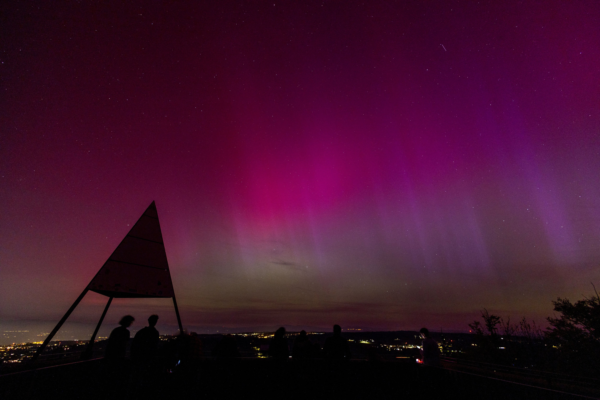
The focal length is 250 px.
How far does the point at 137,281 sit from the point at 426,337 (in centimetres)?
737

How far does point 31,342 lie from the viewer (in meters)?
23.0

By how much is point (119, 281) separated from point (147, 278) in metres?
0.61

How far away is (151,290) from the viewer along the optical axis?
238 inches

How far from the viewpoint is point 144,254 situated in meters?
6.18

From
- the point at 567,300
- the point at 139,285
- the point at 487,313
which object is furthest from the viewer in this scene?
the point at 487,313

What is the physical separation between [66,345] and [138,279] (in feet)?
26.7

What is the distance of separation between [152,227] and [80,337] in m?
77.0

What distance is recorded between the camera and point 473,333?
5044 centimetres

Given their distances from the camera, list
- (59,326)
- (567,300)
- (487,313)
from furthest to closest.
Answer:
(487,313)
(567,300)
(59,326)

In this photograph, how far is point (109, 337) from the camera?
511 cm

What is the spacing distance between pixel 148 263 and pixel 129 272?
1.54 feet

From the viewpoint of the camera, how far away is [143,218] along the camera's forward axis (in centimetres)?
659

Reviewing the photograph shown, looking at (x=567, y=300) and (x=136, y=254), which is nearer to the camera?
(x=136, y=254)

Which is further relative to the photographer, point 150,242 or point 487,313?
point 487,313

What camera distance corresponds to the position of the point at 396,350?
8445 millimetres

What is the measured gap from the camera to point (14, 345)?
22312mm

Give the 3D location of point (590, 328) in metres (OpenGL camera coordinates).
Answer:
(35.16, -15.49, -30.47)

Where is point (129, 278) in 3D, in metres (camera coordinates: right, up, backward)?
(-3.86, -1.78, -5.70)

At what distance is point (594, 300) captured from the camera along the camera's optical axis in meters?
30.5

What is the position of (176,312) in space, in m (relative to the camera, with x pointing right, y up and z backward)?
(-3.08, -2.81, -6.28)

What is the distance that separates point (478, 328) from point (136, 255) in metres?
64.7
